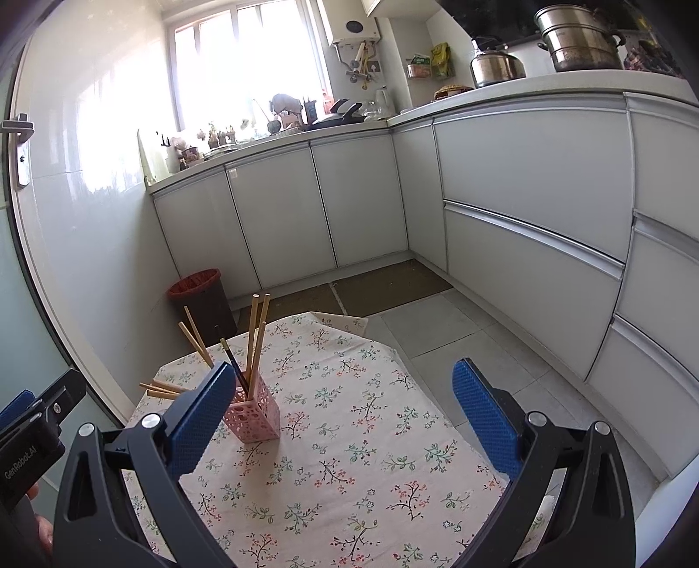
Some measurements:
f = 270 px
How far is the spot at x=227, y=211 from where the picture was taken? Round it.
112 centimeters

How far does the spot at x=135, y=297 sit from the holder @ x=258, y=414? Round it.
78 centimeters

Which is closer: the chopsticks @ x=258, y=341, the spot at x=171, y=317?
The chopsticks @ x=258, y=341

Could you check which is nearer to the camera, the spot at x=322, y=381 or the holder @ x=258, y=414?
The holder @ x=258, y=414

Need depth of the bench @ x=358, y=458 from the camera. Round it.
32 centimeters

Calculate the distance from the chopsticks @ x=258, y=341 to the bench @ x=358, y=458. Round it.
22 centimeters

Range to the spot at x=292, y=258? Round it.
130 centimeters

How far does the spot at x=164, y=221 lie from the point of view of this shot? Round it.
105 centimeters

